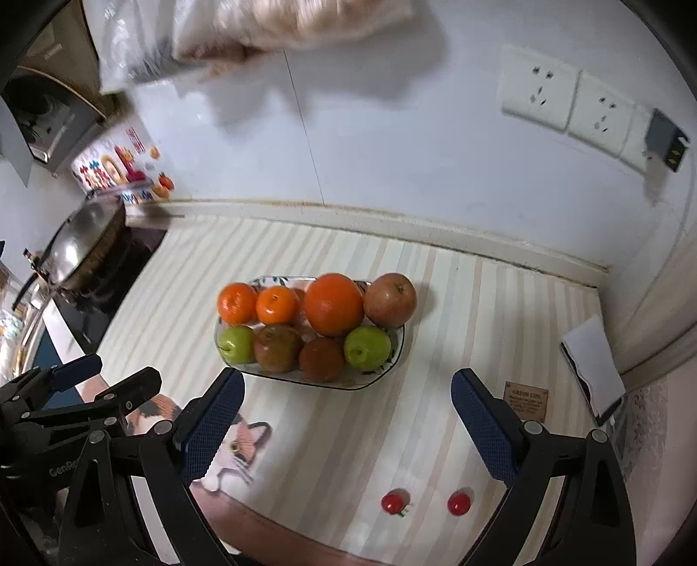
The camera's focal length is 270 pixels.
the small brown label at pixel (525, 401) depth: 28.6 cm.
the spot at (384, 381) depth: 33.6 cm.
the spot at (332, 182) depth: 41.9 cm.
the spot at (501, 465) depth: 6.1 cm.
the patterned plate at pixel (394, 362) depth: 31.8 cm.
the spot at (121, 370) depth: 39.0 cm.
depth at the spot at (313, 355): 30.4 cm.
